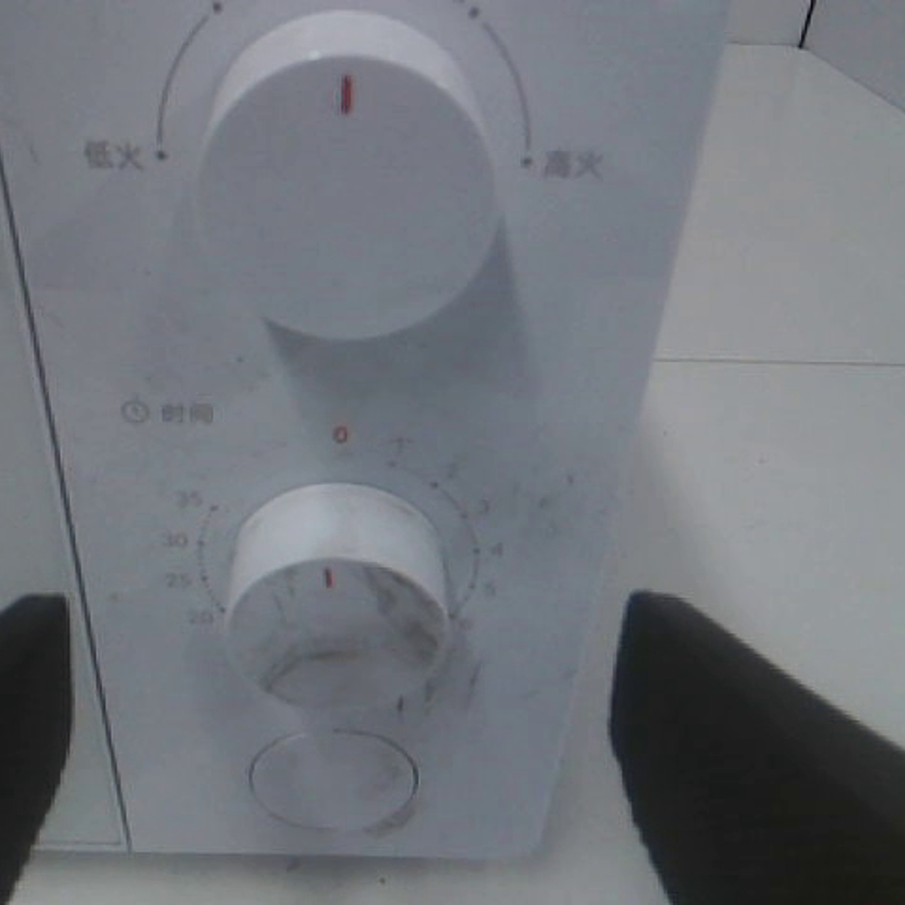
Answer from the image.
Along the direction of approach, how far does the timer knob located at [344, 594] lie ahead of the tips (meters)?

approx. 0.026 m

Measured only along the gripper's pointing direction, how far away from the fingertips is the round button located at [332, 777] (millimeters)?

approx. 59 mm

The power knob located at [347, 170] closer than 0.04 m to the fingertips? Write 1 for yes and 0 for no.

0

